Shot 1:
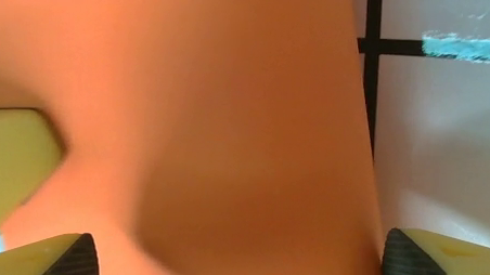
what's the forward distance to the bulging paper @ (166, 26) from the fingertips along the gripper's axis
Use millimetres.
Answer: Approx. 21 mm
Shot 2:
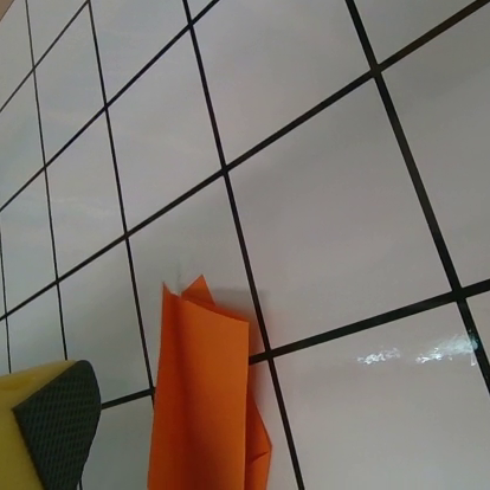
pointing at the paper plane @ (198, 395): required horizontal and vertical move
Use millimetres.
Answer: Left by 61 mm and down by 123 mm
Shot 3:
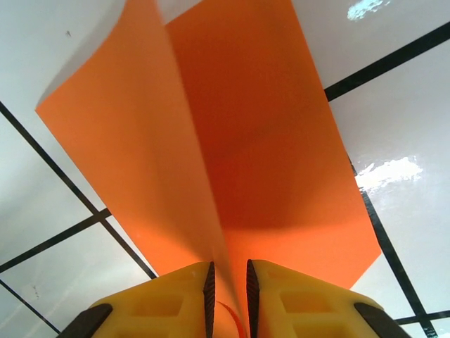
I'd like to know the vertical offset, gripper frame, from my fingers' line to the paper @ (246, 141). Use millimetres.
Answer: Up by 41 mm
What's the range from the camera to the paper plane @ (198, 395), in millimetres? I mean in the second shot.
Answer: Approx. 244 mm
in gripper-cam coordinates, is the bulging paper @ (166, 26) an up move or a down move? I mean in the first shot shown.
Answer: Up
